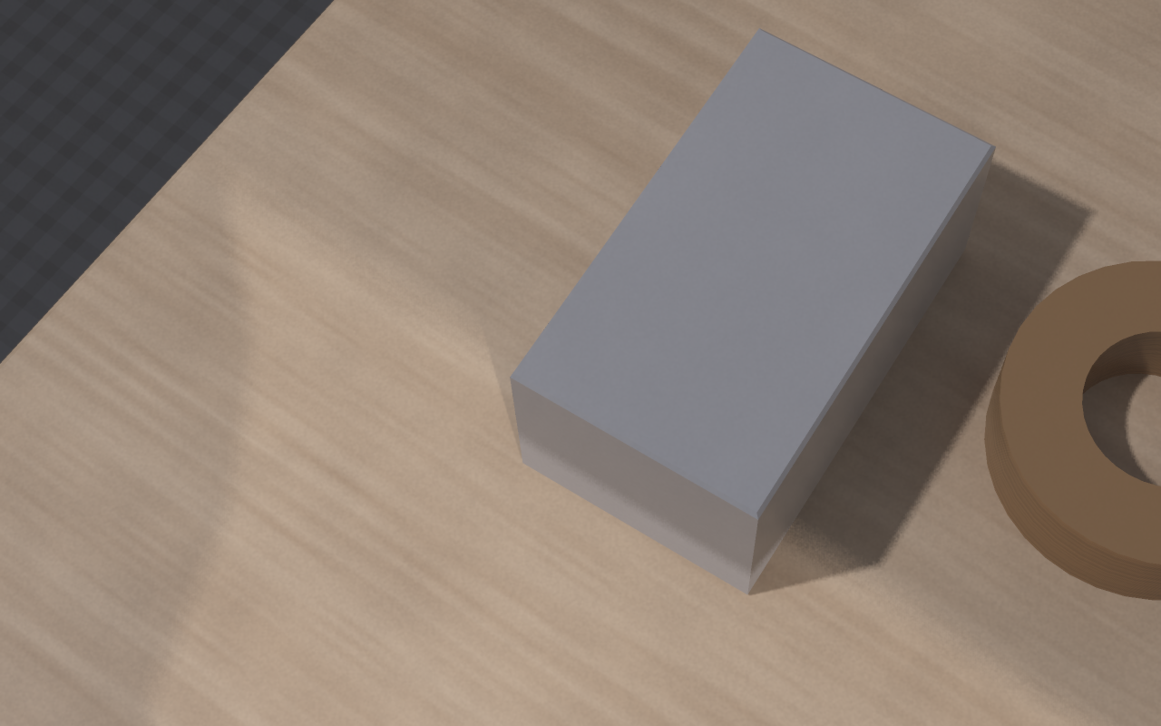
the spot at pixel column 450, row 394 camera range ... 39.6 cm
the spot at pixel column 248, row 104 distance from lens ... 42.7 cm
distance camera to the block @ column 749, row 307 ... 35.6 cm
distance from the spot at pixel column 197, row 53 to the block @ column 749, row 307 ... 109.1 cm
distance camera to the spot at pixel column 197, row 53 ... 138.4 cm
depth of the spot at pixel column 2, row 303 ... 130.4 cm
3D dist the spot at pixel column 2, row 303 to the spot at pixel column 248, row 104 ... 93.1 cm
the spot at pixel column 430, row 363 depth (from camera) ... 39.9 cm
